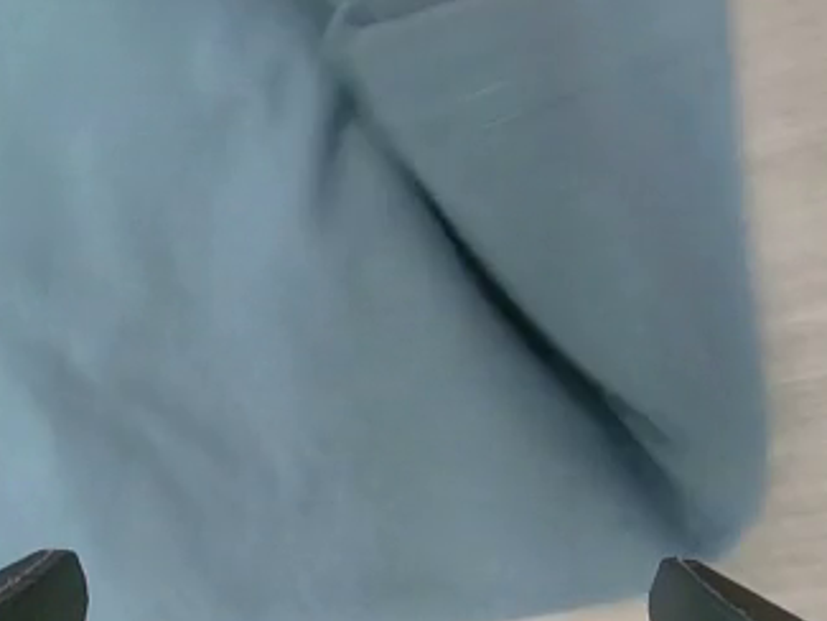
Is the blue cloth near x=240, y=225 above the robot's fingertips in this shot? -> yes
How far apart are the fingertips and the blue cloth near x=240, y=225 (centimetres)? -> 13.9cm
